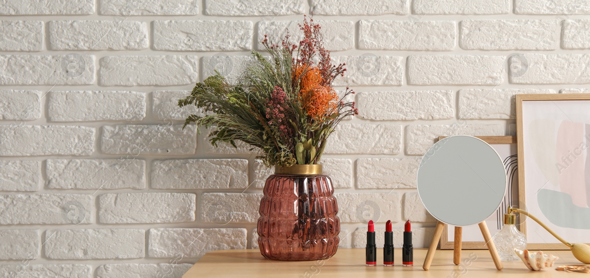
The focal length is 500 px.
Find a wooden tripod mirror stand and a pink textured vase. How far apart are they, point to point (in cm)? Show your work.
Wooden tripod mirror stand: pixel (461, 189), depth ≈ 90.5 cm
Pink textured vase: pixel (298, 215), depth ≈ 92.0 cm
Difference in the image plane ≈ 29.7 cm
Depth difference = 92.0 − 90.5 = 1.5 cm
Distance = √(difference in the image plane² + depth difference²) = √(29.7² + 1.5²) = 29.7 cm
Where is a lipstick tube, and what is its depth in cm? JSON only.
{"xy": [371, 246], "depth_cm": 92.0}
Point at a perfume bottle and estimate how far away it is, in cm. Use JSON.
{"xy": [509, 239], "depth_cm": 95.0}
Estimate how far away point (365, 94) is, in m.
1.066
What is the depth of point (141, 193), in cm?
105.5
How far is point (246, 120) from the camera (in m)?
0.936
